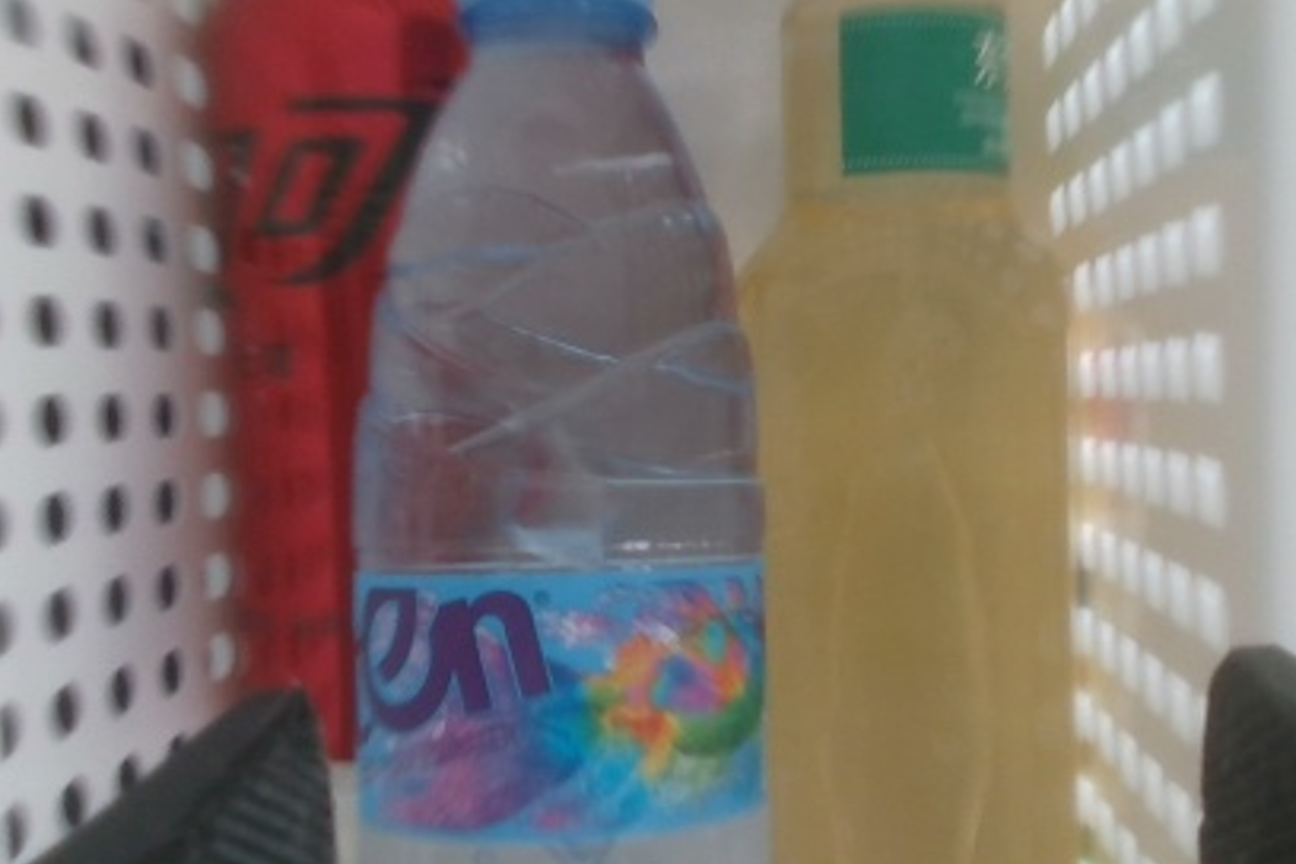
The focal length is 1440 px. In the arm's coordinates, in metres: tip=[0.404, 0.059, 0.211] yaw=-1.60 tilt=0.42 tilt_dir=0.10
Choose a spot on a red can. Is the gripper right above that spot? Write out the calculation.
Red can: at (335, 55)
Spot straight below the gripper: (805, 636)
Offset right in the picture ~ -0.077 m
Offset up in the picture ~ 0.101 m
Picture right, in the arm's axes = (cos(yaw), sin(yaw)) = (cos(-1.60), sin(-1.60)) = (-0.029, -1.000)
Picture up, in the arm's axes = (-sin(yaw), cos(yaw)) = (1.000, -0.029)
Move = offset right * picture right + offset up * picture up = -0.077 * (-0.029, -1.000) + 0.101 * (1.000, -0.029) = (0.103, 0.074) m
Target = tip + move = (0.404, 0.059) + (0.103, 0.074) = (0.507, 0.133) m
Length of the move = sqrt(0.103**2 + 0.074**2) = 0.127 m
Lined up (within 0.02 m)? 0.127 >= 0.02, so no
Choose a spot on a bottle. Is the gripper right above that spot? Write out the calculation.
Bottle: at (560, 490)
Spot straight below the gripper: (805, 636)
Offset right in the picture ~ -0.034 m
Offset up in the picture ~ 0.025 m
Picture right, in the arm's axes = (cos(yaw), sin(yaw)) = (cos(-1.60), sin(-1.60)) = (-0.029, -1.000)
Picture up, in the arm's axes = (-sin(yaw), cos(yaw)) = (1.000, -0.029)
Move = offset right * picture right + offset up * picture up = -0.034 * (-0.029, -1.000) + 0.025 * (1.000, -0.029) = (0.026, 0.033) m
Target = tip + move = (0.404, 0.059) + (0.026, 0.033) = (0.430, 0.092) m
Length of the move = sqrt(0.026**2 + 0.033**2) = 0.042 m
Lined up (within 0.02 m)? 0.042 >= 0.02, so no
